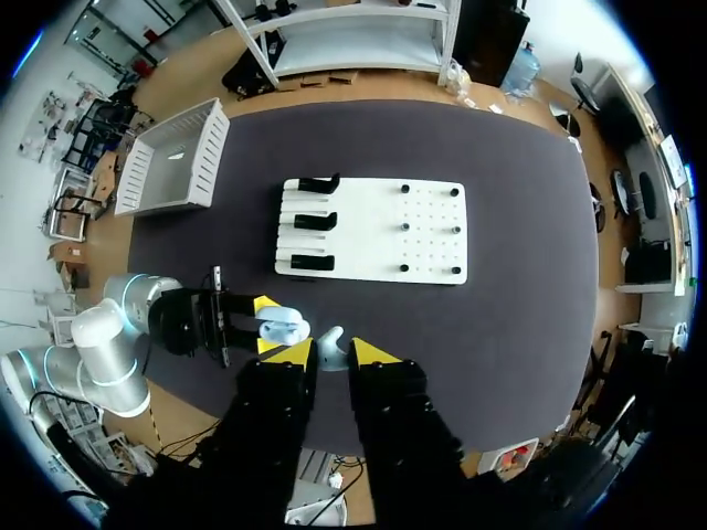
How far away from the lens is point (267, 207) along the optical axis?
387 mm

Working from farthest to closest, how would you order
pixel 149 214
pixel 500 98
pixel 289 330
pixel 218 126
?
pixel 500 98, pixel 149 214, pixel 218 126, pixel 289 330

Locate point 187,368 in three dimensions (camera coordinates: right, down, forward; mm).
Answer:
(-331, 242, 387)

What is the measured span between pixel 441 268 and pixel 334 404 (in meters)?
0.28

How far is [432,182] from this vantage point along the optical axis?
33.4cm

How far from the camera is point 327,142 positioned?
0.38m

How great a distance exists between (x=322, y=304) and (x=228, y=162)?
13.45 inches

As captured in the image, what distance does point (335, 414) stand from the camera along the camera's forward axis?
13.04 inches

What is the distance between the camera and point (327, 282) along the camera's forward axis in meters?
0.36

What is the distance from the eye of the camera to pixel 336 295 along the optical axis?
35.2 cm

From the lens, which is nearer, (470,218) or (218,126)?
(470,218)

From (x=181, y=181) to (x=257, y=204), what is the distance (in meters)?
0.25

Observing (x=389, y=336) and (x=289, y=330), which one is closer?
(x=289, y=330)

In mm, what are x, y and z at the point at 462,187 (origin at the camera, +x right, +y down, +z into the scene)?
(196, -112, 325)

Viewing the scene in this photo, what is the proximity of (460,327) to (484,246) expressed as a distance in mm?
132

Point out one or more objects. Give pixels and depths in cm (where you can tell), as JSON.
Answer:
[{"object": "small whitish earbud", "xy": [329, 341]}, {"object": "case", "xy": [284, 322], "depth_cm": 22.2}]

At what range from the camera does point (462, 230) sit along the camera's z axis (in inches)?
12.60

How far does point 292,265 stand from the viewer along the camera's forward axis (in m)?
0.33
